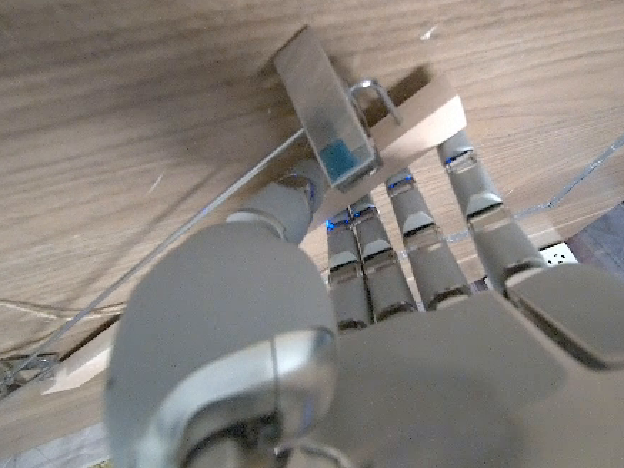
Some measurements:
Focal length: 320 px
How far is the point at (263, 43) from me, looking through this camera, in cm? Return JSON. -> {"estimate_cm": 9.5}
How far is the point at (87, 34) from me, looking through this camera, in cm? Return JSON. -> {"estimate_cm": 8.3}
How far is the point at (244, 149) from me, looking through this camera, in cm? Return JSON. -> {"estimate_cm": 12.7}
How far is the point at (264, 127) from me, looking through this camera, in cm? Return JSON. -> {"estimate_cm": 12.2}
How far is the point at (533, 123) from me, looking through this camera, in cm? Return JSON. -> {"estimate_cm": 17.2}
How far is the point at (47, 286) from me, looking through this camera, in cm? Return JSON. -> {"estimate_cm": 16.2}
